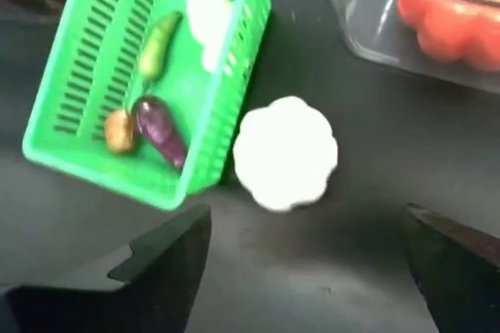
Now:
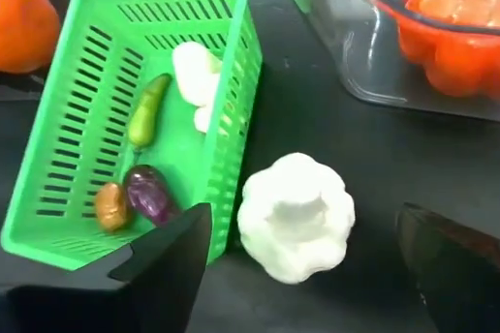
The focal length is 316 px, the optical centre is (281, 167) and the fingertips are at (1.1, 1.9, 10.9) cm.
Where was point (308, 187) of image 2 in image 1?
[299, 129]
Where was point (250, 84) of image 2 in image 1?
[257, 29]
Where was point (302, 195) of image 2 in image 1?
[293, 133]
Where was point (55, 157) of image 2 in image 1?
[71, 79]
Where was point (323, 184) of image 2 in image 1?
[312, 127]
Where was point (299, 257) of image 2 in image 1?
[285, 188]
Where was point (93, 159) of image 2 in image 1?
[104, 86]
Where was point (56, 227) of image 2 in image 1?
[69, 143]
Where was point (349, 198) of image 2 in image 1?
[334, 143]
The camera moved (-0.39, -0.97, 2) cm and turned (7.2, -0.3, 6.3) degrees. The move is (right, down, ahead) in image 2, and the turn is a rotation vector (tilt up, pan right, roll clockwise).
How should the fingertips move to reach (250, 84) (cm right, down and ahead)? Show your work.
Same point in image 1: (257, 29)
Lens distortion: small
Without the rotation = (257, 29) rotated by (-7.2, 0.3, -6.3) degrees = (247, 77)
Shift in y = 77 - 84 = -7 px, too small to triangulate
Depth by eye ~ 17.8 cm
Right of the camera = (x - centre x) * depth / focal length = (250 - 281) * 17.8 / 316 = -1.7 cm
Down from the camera = (y - centre y) * depth / focal length = (84 - 167) * 17.8 / 316 = -4.7 cm
Offset = (right, down, depth) - fingertips = (-1.7, -4.7, 17.8) - (1.1, 1.9, 10.9) = (-2.8, -6.6, 6.9) cm
Between the fingers? no
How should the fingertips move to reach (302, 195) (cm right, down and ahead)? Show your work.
Same point in image 1: (293, 133)
Lens distortion: small
Without the rotation = (293, 133) rotated by (-7.2, 0.3, -6.3) degrees = (293, 172)
Shift in y = 172 - 195 = -23 px
Pixels from centre = 172 - 167 = 5 px
Depth = (focal length * move down - pixels from centre * move ahead) / shift = (316 * (-0.97) - 5 * 2) / (-23) = (-306.52 - 10) / (-23) = -316.52 / (-23) = 13.8 cm
Right of the camera = (x - centre x) * depth / focal length = (302 - 281) * 13.8 / 316 = 0.9 cm
Down from the camera = (y - centre y) * depth / focal length = (195 - 167) * 13.8 / 316 = 1.2 cm
Offset = (right, down, depth) - fingertips = (0.9, 1.2, 13.8) - (1.1, 1.9, 10.9) = (-0.2, -0.7, 2.9) cm
Between the fingers? no
